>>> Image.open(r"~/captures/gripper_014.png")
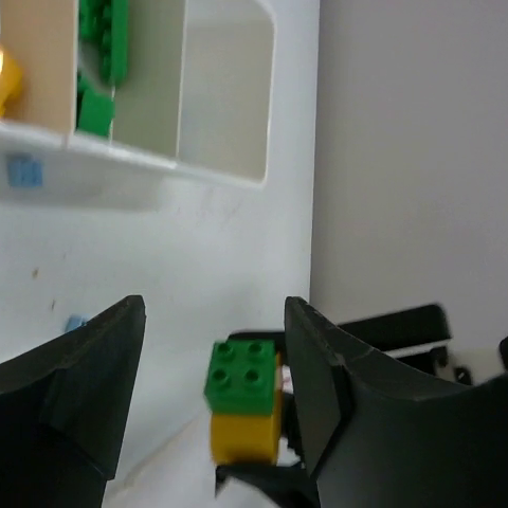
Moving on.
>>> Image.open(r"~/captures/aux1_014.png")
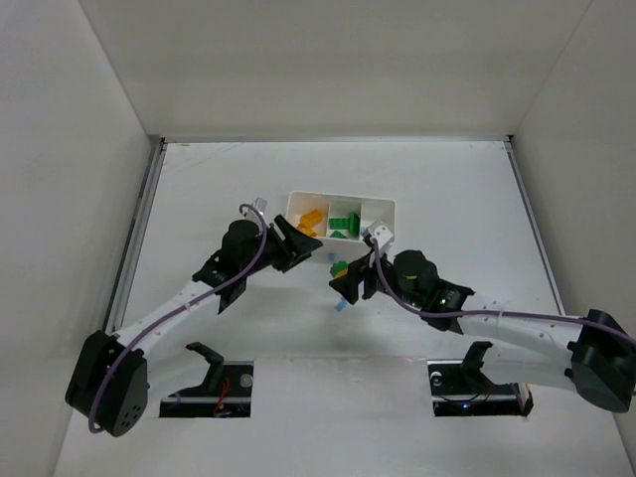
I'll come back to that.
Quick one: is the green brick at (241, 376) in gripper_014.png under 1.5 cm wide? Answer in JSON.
{"value": false}

